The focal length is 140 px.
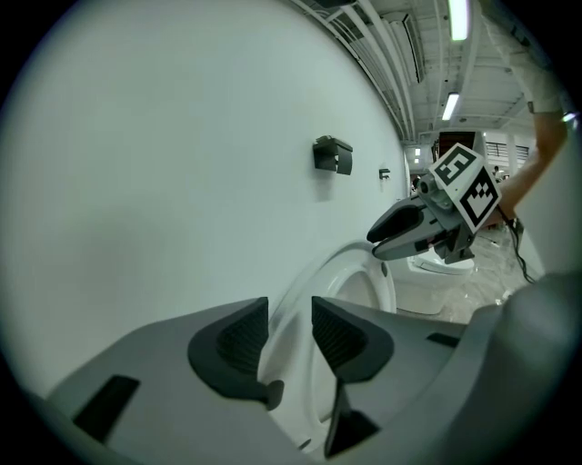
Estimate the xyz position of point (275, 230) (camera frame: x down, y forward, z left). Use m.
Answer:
(-0.005, 0.434, 0.047)

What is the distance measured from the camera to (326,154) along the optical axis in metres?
0.492

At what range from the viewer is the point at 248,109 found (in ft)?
1.037

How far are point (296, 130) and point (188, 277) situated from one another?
22.94 inches

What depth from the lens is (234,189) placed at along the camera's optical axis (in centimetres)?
33.2

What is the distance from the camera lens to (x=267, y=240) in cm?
41.9

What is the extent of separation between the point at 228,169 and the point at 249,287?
33.9 centimetres

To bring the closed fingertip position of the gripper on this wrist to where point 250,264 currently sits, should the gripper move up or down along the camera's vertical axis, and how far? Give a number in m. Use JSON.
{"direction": "down", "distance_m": 0.043}

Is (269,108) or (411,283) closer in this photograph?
(269,108)

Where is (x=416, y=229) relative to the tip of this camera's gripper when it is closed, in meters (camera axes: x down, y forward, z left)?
(-0.057, 0.036, -0.164)

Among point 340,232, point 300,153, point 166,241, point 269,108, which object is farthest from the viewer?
point 340,232

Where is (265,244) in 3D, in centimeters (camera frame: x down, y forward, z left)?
(4.0, 41.3, 7.6)

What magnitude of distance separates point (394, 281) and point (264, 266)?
982 millimetres

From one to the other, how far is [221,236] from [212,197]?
9.9cm

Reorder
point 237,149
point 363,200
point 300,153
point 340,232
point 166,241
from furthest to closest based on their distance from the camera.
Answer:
point 363,200 → point 340,232 → point 300,153 → point 237,149 → point 166,241

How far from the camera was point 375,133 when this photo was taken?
3.678 ft

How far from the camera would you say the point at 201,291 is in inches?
11.61

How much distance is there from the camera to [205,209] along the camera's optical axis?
290 millimetres

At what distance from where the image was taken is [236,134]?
0.311 meters

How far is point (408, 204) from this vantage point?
179 mm

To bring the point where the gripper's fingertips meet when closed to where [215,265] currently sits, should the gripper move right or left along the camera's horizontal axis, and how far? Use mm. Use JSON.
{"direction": "left", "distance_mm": 196}

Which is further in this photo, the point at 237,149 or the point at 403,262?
the point at 403,262

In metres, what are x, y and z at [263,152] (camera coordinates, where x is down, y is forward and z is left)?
(-0.239, 0.372, 0.079)

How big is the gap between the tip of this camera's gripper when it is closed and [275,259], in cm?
34.2

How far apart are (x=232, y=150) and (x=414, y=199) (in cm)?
41.3

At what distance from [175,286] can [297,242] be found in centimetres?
40.3

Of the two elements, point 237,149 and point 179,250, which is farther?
point 237,149
